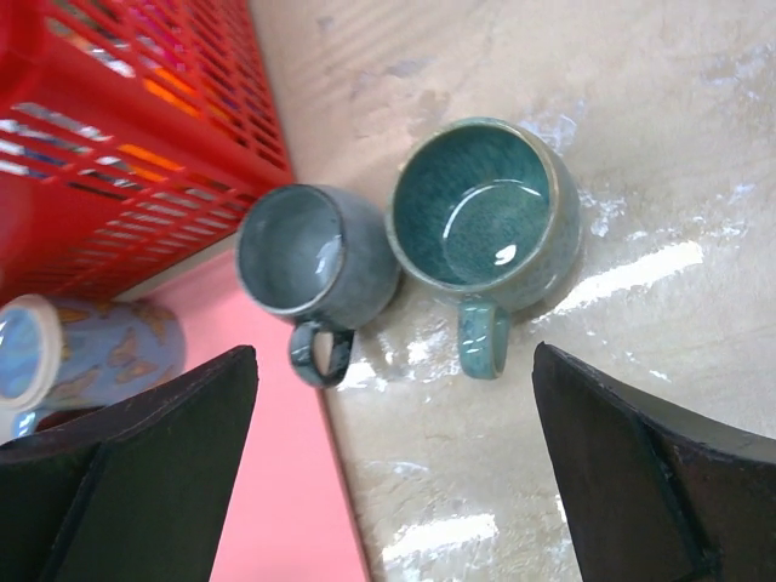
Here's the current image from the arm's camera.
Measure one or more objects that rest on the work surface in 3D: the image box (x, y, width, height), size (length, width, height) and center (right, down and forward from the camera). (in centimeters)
1. green ceramic mug: [387, 118, 194, 262]; [12.0, 9.5, 8.5]; [6.4, -2.6, 27.6] cm

